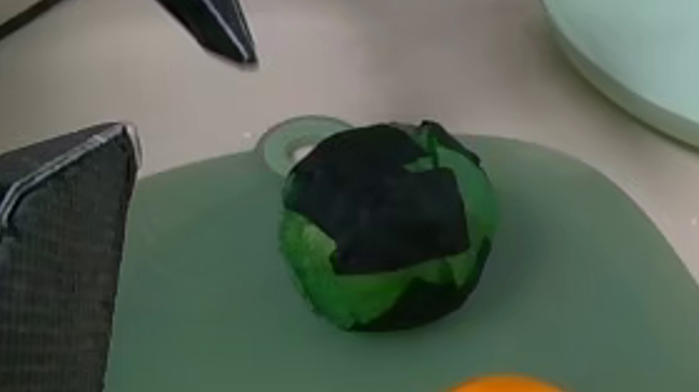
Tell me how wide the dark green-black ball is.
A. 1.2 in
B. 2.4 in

B.

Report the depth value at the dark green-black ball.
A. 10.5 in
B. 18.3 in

A.

